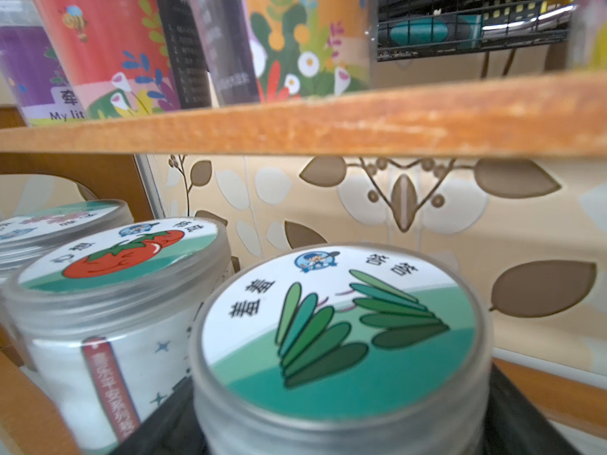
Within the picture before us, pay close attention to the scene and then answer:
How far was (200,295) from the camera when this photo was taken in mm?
127

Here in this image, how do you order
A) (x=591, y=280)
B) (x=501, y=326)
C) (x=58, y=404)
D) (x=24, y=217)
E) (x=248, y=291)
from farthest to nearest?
1. (x=501, y=326)
2. (x=591, y=280)
3. (x=24, y=217)
4. (x=58, y=404)
5. (x=248, y=291)

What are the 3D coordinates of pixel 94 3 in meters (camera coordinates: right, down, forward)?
(-0.076, -0.077, 0.111)

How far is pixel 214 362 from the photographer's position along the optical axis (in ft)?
0.230

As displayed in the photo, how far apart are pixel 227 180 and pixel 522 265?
486 mm

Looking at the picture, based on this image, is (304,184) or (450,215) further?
(304,184)

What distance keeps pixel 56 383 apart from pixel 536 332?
17.25 inches

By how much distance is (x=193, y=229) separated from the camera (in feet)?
0.511

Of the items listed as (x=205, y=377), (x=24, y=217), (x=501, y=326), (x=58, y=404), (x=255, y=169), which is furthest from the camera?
(x=255, y=169)

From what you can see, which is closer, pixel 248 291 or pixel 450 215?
pixel 248 291

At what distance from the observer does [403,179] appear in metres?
0.354

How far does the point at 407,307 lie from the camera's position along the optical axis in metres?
0.076

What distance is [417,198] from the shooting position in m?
0.352

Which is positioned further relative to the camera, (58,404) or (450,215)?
(450,215)

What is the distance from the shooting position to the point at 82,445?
0.439ft

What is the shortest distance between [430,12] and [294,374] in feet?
0.608

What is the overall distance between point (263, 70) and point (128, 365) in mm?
113

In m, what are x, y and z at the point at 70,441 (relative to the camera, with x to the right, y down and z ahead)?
(-0.113, 0.099, 0.158)

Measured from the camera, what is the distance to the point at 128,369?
0.119 m

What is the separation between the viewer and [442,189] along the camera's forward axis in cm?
33.1

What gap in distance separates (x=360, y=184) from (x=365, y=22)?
0.322 m

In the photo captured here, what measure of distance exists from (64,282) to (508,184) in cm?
37.2

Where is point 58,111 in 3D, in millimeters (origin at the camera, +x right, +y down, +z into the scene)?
(-145, -65, 185)
